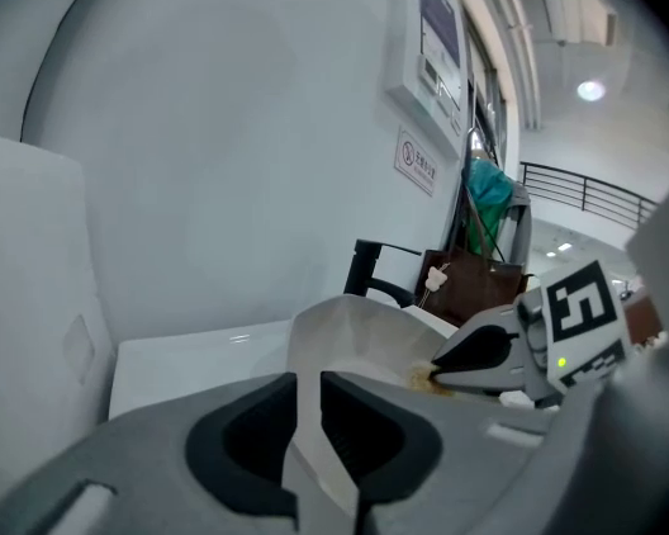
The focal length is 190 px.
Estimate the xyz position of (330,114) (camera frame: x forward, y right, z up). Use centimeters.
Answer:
(30.2, -0.1, 27.9)

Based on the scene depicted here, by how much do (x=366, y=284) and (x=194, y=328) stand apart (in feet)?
0.95

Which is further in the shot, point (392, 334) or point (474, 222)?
point (474, 222)

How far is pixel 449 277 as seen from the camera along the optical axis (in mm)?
632

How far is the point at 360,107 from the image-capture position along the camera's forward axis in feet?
1.11

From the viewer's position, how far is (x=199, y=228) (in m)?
0.22

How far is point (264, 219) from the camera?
0.28 meters

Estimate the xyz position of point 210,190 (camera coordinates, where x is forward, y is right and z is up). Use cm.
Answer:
(21.7, -16.2, 10.6)

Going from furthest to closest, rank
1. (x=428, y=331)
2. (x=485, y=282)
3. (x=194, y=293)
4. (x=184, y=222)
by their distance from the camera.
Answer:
(x=485, y=282) > (x=428, y=331) > (x=194, y=293) > (x=184, y=222)

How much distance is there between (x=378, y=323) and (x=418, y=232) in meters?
0.42

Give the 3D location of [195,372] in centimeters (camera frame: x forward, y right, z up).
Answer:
(16.6, -15.7, -12.0)

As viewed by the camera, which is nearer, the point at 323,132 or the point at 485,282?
the point at 323,132

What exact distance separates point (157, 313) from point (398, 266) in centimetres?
59.6

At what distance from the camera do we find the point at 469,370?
16.0 centimetres

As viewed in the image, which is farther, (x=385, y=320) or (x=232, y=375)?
(x=385, y=320)

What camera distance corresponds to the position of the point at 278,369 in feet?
0.73

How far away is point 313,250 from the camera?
14.33 inches

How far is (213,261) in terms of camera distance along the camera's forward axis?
0.802ft

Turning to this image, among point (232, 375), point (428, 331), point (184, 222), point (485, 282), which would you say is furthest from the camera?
point (485, 282)

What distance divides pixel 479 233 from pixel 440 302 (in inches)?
11.21

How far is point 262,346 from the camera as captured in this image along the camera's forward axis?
0.25 m

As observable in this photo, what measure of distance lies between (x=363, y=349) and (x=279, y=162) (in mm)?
328

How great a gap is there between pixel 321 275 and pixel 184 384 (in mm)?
300
